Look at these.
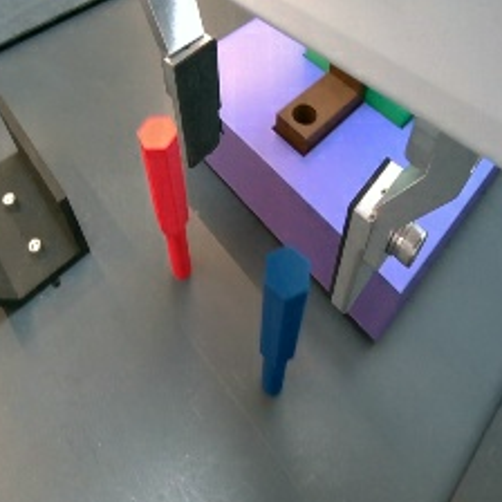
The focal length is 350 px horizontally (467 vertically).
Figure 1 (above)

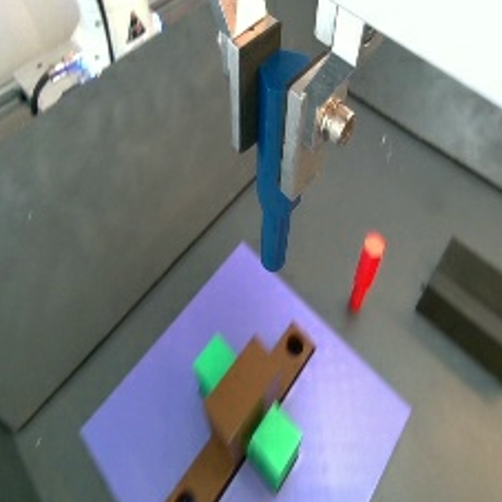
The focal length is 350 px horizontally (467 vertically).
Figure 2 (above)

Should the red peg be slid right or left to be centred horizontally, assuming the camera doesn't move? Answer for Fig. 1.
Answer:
right
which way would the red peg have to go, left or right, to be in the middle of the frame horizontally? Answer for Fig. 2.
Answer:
left
